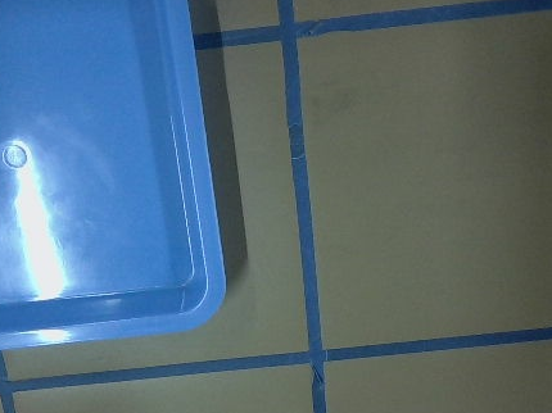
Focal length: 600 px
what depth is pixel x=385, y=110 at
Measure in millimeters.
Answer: Roughly 417 mm.
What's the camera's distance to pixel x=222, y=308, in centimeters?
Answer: 44.7 cm from the camera.
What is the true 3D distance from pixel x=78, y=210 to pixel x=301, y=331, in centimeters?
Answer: That's roughly 18.6 cm.
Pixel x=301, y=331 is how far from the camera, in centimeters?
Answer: About 45.2 cm.
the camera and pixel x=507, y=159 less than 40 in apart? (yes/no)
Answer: Yes.
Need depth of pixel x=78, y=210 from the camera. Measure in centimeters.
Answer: 42.7 cm, roughly.
